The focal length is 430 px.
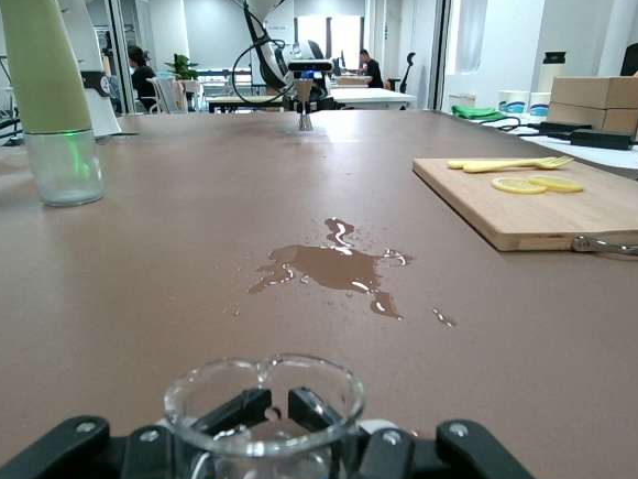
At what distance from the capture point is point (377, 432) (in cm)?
11.6

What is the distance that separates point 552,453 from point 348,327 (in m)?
0.117

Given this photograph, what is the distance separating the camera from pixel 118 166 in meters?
0.697

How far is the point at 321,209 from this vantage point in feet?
1.536

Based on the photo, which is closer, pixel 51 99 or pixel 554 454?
pixel 554 454

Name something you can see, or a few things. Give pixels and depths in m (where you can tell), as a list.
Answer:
- wet spill [332, 267]: 0.331 m
- clear glass beaker [263, 418]
- bottle [52, 100]: 0.453 m
- wooden cutting board [552, 215]: 0.392 m

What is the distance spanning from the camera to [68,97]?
0.464 meters

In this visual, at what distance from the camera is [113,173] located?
65.2 cm

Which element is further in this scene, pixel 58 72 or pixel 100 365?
pixel 58 72

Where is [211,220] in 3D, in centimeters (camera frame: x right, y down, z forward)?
(-11.1, -1.9, 43.8)

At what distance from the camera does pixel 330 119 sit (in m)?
1.374

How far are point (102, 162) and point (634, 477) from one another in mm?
797

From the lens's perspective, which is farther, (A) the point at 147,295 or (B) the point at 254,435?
(A) the point at 147,295

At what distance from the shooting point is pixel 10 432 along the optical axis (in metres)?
0.177

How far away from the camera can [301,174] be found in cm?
63.5

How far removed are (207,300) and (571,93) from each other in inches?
45.84

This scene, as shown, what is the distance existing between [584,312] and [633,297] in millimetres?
46

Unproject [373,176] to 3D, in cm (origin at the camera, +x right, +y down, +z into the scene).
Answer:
(7.8, -9.0, 61.6)
